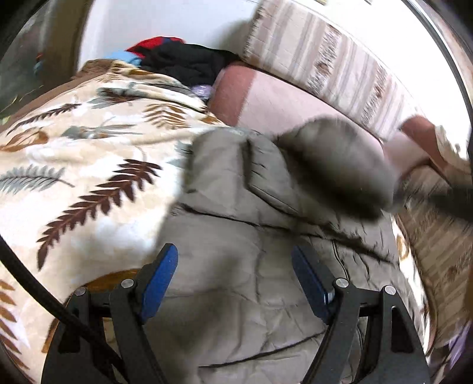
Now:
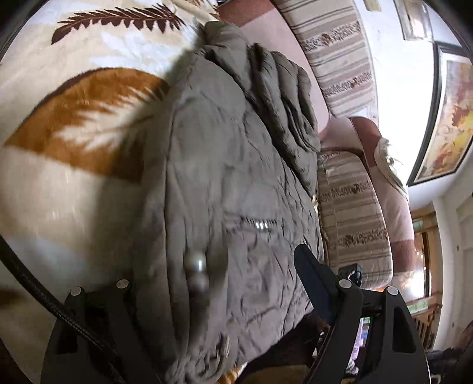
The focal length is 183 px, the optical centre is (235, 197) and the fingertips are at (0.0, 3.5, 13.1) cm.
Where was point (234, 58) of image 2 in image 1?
[211, 197]
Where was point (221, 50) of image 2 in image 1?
[194, 197]
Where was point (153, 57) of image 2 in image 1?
[128, 243]
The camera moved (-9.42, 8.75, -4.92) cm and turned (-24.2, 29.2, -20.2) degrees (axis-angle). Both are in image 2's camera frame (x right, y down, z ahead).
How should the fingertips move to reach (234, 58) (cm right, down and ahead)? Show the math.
Match in image 1: (211, 197)
Lens distortion: significant, but it mostly cancels in the depth
With the camera's turn undone = (211, 197) rotated by (24.2, -29.2, 20.2) degrees = (108, 71)
Parallax in x = 108 − 234 = -126 px
Pixels from centre = 108 − 235 = -127 px
Depth = (focal length × move right − pixels from centre × move ahead) ÷ parallax = (183 × (-9.42) − (-127) × (-4.92)) ÷ (-126) = (-1723.86 − 624.84) ÷ (-126) = -2348.7 ÷ (-126) = 18.6 cm
Right of the camera ≈ -0.1 cm
Down from the camera ≈ -18.0 cm
Offset = (right, down, depth) − fingertips = (-0.1, -18.0, 18.6) − (0.0, 3.5, 13.1) = (-0.1, -21.5, 5.5) cm
Between the fingers? no
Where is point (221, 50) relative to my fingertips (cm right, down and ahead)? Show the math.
Match in image 1: (194, 197)
Lens distortion: significant, but it mostly cancels in the depth
With the camera's turn undone = (194, 197) rotated by (24.2, -29.2, 20.2) degrees = (78, 56)
Parallax in x = 78 − 221 = -143 px
Pixels from centre = 78 − 235 = -157 px
Depth = (focal length × move right − pixels from centre × move ahead) ÷ parallax = (183 × (-9.42) − (-157) × (-4.92)) ÷ (-143) = (-1723.86 − 772.44) ÷ (-143) = -2496.3 ÷ (-143) = 17.5 cm
Right of the camera ≈ -1.8 cm
Down from the camera ≈ -18.7 cm
Offset = (right, down, depth) − fingertips = (-1.8, -18.7, 17.5) − (0.0, 3.5, 13.1) = (-1.8, -22.2, 4.4) cm
Between the fingers? no
